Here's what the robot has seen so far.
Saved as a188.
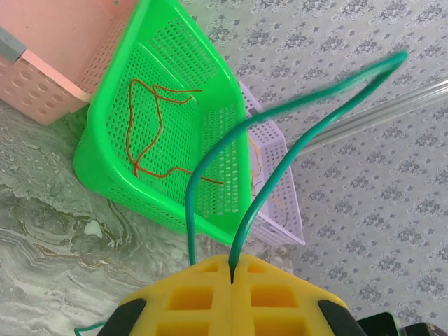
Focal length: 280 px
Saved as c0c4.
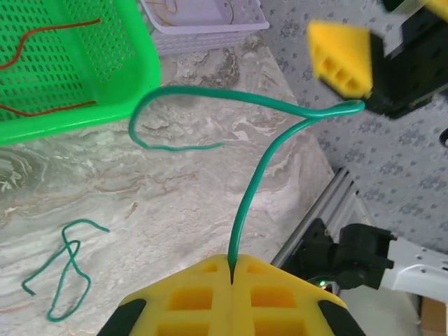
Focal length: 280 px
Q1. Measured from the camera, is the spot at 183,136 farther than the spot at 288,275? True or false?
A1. True.

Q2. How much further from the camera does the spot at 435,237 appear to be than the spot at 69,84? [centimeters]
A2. 33.8

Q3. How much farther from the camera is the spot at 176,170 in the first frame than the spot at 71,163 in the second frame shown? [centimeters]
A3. 15.2

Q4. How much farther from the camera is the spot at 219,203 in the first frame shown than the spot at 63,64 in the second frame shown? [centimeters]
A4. 12.1

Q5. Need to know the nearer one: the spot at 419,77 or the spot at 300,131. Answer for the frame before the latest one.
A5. spot at 419,77

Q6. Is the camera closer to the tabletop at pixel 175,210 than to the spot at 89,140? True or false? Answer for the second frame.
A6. False.

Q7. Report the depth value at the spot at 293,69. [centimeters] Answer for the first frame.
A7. 68.0

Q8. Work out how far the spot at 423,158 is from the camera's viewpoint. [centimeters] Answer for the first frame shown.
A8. 72.8

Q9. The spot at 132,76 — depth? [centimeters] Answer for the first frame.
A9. 43.5

